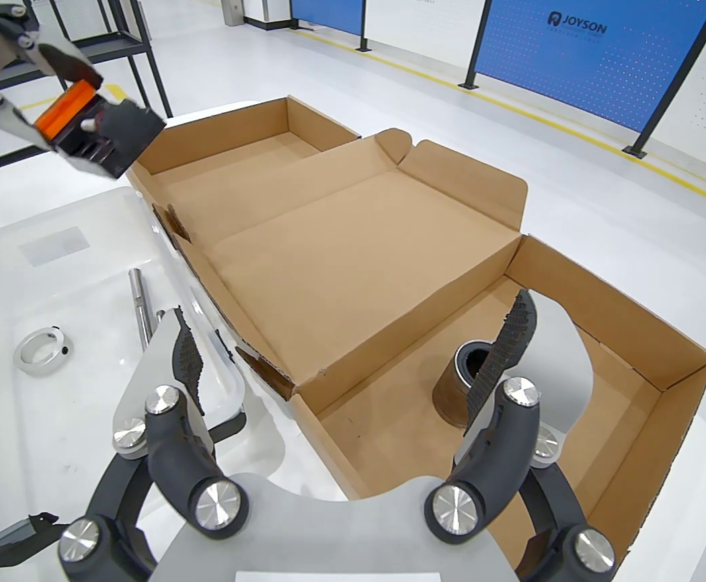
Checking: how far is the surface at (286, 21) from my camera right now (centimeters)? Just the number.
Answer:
390.4
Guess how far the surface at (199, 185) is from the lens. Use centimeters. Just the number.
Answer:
51.4
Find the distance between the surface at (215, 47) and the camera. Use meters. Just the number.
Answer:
3.353
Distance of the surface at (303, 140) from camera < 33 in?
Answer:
Yes
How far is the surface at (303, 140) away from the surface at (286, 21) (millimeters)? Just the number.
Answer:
4583
